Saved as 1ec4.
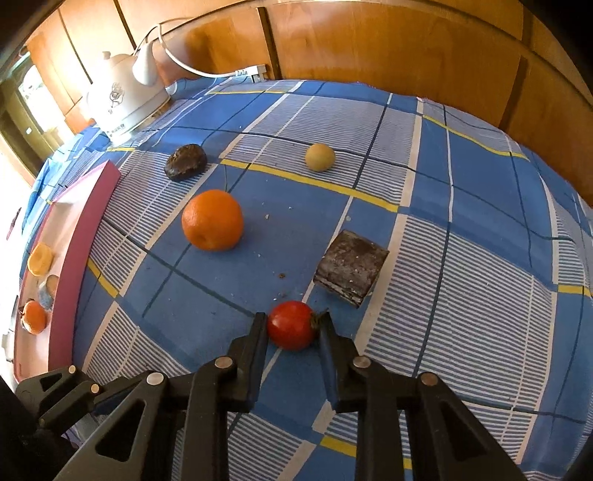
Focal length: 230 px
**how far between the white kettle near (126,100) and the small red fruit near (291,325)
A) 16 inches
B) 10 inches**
A

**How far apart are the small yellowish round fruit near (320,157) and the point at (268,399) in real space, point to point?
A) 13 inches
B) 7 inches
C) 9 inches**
B

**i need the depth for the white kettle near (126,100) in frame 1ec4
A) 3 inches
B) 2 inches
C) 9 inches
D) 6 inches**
C

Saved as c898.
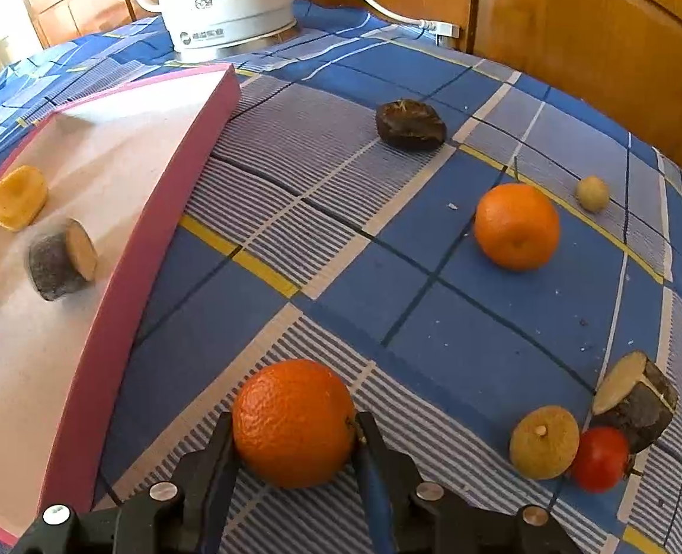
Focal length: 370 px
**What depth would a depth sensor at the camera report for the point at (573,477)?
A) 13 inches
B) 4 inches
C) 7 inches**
B

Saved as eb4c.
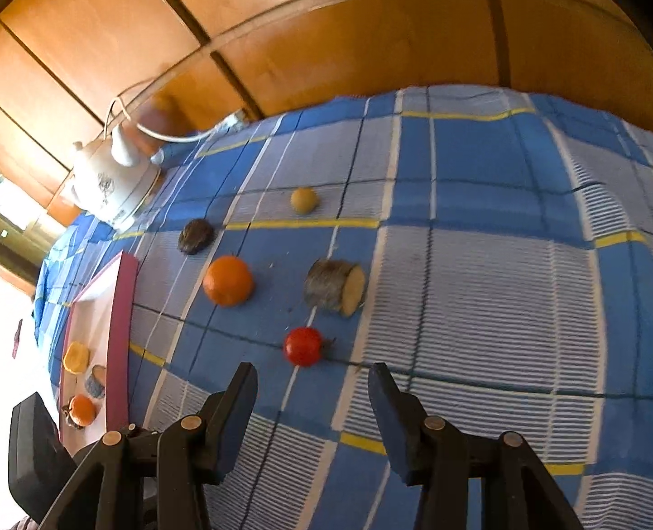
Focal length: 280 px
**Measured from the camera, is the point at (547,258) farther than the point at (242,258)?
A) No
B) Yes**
A

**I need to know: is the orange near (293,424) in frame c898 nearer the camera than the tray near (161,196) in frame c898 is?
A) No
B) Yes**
B

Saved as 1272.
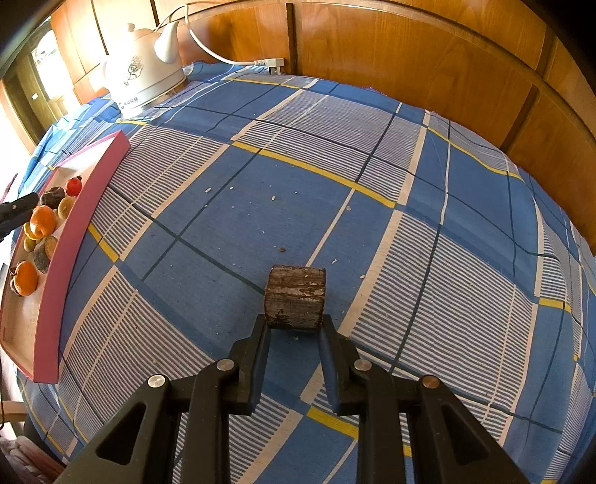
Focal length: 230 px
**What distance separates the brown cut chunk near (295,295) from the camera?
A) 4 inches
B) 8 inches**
A

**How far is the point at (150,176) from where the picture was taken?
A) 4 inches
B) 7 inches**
B

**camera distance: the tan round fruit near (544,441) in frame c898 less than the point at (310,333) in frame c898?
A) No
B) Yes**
B

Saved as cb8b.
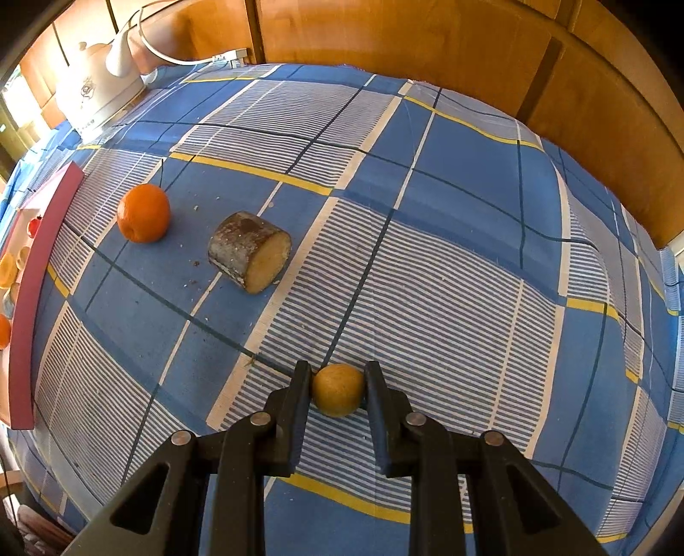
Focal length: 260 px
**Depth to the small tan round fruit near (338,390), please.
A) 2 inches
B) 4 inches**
B

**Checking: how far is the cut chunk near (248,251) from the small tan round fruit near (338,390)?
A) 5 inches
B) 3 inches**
B

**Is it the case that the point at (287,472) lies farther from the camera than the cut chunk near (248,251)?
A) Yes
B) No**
B

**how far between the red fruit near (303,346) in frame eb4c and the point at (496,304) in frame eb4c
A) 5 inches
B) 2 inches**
A

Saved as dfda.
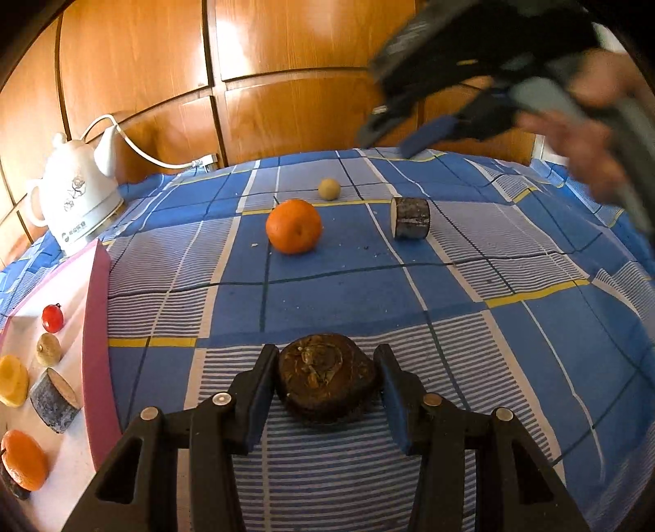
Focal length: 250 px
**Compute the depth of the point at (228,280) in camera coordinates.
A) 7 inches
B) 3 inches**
A

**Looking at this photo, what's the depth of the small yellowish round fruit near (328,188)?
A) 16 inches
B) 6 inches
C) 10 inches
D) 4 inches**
C

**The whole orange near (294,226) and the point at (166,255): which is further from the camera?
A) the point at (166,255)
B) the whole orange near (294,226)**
A

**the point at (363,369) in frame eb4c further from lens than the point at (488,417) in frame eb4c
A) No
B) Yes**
B

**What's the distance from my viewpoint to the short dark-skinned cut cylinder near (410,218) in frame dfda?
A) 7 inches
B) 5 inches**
A

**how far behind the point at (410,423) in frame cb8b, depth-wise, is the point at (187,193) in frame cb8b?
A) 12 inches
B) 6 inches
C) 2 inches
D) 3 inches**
D

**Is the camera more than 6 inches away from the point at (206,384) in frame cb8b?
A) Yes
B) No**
B

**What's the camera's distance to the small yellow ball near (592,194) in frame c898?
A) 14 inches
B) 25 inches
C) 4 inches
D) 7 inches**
D

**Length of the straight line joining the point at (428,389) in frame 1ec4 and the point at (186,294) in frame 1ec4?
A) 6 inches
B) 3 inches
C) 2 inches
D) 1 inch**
A

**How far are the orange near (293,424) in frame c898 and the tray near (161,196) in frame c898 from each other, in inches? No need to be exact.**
5 inches.

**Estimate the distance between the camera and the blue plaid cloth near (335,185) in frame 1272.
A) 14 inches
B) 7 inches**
B

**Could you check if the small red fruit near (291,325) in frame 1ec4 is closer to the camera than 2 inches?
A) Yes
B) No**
B

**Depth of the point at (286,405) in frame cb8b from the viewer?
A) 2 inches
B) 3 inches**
B

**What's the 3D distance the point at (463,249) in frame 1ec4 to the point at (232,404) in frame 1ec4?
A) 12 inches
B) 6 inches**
B

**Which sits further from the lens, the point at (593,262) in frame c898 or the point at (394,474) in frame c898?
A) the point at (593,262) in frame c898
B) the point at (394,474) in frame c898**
A

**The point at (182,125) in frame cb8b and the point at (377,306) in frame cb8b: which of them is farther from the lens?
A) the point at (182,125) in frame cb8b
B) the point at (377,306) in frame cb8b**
A

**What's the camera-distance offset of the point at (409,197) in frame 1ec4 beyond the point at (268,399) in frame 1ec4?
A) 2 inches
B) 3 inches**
A

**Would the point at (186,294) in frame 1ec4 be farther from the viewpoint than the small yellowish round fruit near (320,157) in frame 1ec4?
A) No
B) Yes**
A

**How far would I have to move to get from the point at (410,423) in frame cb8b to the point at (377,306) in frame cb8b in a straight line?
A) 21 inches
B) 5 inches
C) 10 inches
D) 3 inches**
D

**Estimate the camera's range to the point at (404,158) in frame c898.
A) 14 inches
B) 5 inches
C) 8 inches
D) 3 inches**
C

